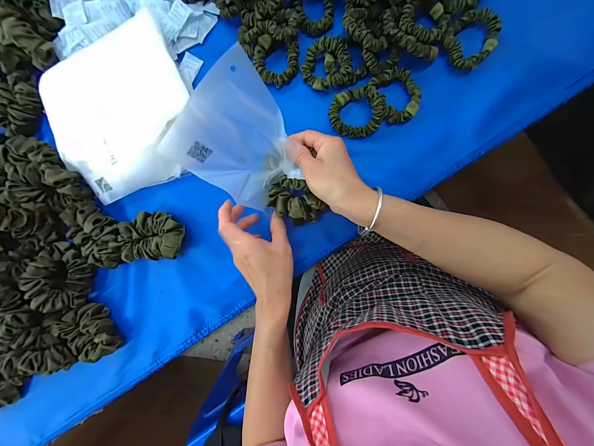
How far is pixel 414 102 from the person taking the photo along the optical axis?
31.6 cm

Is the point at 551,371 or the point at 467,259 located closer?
the point at 551,371

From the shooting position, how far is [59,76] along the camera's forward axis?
0.371 m

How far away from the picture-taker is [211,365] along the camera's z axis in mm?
1185

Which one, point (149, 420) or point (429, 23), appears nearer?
point (429, 23)

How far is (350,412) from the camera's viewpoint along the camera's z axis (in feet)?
0.767

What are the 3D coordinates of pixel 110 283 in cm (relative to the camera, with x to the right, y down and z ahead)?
(-31.3, 10.3, 42.4)

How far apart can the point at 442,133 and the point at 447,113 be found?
25 millimetres

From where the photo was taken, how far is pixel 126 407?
0.999 metres

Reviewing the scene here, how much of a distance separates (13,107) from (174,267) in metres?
0.360

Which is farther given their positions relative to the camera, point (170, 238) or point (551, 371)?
point (170, 238)

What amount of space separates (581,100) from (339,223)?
364 mm

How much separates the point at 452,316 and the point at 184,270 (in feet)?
1.173

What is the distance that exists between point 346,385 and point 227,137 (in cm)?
28.3

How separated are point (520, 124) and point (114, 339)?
650mm

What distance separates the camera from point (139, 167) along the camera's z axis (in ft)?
1.212

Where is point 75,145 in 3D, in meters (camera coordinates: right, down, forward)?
(-0.322, -0.112, 0.367)

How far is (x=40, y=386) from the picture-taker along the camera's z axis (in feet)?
1.482

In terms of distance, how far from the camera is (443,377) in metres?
0.214

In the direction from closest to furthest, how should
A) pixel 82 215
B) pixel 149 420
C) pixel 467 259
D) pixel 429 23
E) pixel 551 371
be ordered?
pixel 551 371 → pixel 467 259 → pixel 429 23 → pixel 82 215 → pixel 149 420

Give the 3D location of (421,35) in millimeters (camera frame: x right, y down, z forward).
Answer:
(145, -218, 294)

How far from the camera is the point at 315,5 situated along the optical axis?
1.161 feet

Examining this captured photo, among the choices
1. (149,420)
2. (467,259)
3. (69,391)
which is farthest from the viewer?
(149,420)
